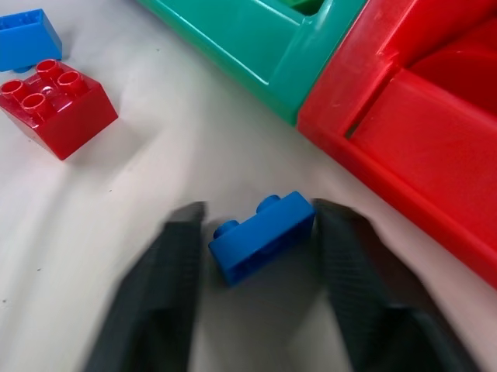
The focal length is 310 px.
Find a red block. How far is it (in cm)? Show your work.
Location: (59, 106)
Opposite edges: (34, 75), (86, 141)
Apparent size = sqrt((86 - 34)^2 + (141 - 75)^2) = 84 px
Actual size: about 3.3 cm
Distance from the camera = focal length * actual size / apparent size = 310 * 3.3 / 84 = 12.2 cm
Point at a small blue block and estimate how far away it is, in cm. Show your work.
Location: (242, 247)
Opposite edges: (217, 261), (309, 203)
Apparent size = sqrt((309 - 217)^2 + (261 - 203)^2) = 109 px
Actual size: about 3.1 cm
Distance from the camera = focal length * actual size / apparent size = 310 * 3.1 / 109 = 8.8 cm
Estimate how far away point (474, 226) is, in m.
0.062
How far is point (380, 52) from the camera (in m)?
0.066
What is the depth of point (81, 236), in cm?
10.8
